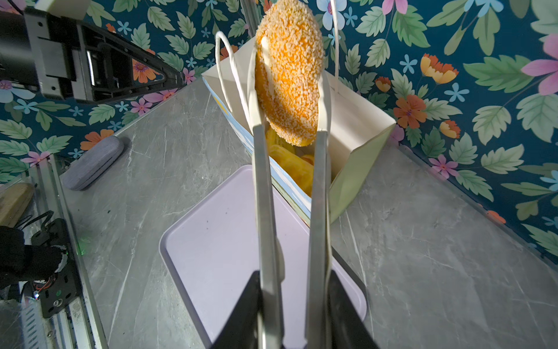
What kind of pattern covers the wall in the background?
The wall has colorful flowers and green leaves on a dark blue background.
How far from the camera would you say the point near (288, 69) is? Give it in metres.
It's 0.134 m away.
what's the real distance point (198, 222) to the point near (288, 69)
Give it in metres.
Roughly 0.418 m in a straight line.
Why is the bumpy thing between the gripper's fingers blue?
It's orange, not blue.
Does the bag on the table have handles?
Yes, it does.
